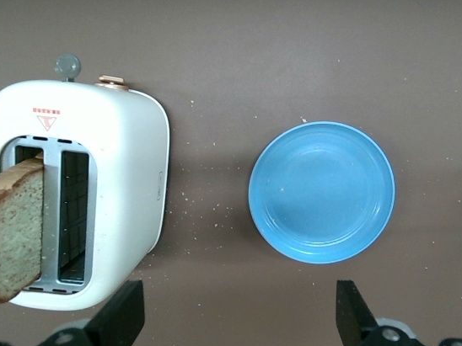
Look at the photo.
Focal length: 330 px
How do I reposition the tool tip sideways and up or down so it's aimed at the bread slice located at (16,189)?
left: 18.9 centimeters, up: 3.2 centimeters
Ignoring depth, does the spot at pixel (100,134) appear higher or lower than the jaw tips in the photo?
higher
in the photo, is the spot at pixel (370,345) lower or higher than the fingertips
lower
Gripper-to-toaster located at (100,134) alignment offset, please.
left: 13.4 centimeters, up: 7.7 centimeters
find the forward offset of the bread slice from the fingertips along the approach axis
10.1 centimeters
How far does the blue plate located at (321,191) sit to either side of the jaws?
right: 9.4 centimeters
